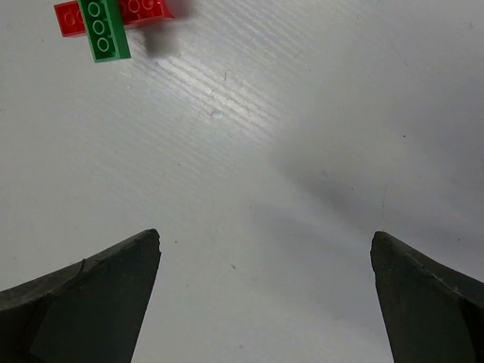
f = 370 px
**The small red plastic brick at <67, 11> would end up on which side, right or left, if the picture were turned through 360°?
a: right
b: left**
b: left

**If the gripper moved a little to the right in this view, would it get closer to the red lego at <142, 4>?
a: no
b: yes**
a: no

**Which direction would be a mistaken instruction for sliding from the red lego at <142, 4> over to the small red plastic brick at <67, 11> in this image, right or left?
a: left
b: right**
b: right

